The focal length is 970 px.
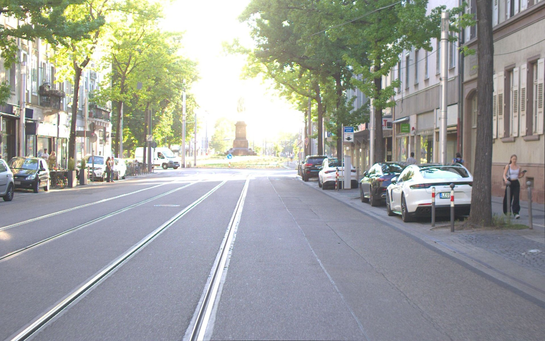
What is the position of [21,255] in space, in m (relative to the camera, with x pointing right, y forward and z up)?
(-3.67, 14.34, -1.30)

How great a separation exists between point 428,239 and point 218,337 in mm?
11020

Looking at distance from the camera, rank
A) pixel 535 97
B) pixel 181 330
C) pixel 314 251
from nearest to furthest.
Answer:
pixel 181 330
pixel 314 251
pixel 535 97

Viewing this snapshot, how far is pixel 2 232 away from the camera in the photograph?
18362 mm

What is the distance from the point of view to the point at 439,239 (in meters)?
18.5

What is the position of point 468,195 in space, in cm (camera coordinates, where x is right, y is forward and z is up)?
(460, 2257, -65)

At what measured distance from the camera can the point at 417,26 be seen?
3389cm

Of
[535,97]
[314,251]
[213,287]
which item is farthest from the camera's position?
[535,97]

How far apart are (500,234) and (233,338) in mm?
11994

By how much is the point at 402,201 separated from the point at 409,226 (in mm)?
3961

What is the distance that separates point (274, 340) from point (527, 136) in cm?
2640

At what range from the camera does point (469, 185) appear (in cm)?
2257

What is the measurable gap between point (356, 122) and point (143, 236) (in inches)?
1476

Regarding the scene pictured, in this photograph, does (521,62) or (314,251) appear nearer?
(314,251)

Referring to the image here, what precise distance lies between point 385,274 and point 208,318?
162 inches

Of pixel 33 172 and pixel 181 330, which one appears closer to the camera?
pixel 181 330

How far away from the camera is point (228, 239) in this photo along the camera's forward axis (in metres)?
17.5

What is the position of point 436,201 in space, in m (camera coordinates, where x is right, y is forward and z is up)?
(3.84, 22.55, -0.80)

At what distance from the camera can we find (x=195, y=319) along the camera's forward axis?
905 centimetres

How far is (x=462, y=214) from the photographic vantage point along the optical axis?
22.9 m

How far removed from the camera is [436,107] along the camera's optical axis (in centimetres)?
5006

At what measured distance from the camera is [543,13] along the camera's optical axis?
1229 inches

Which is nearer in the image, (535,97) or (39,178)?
(535,97)
